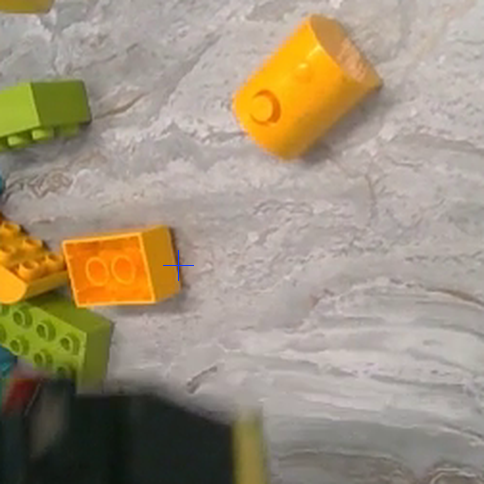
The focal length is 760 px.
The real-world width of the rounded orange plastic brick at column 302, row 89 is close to 0.03 metres.
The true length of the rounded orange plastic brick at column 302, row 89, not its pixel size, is 0.05 metres.
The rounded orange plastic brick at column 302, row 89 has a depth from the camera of 0.27 metres.
